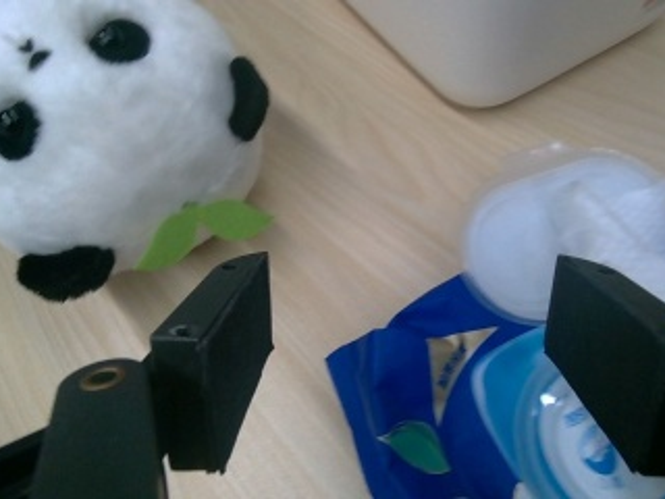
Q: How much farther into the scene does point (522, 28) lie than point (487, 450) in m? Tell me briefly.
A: Roughly 0.054 m.
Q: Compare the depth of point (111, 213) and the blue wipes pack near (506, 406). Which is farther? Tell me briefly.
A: Point (111, 213), I'd say.
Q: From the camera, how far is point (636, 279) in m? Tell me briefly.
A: Approximately 0.139 m.
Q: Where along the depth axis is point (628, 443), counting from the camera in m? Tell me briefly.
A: Its depth is about 0.070 m.
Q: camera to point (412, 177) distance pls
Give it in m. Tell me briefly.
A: Its depth is about 0.247 m.
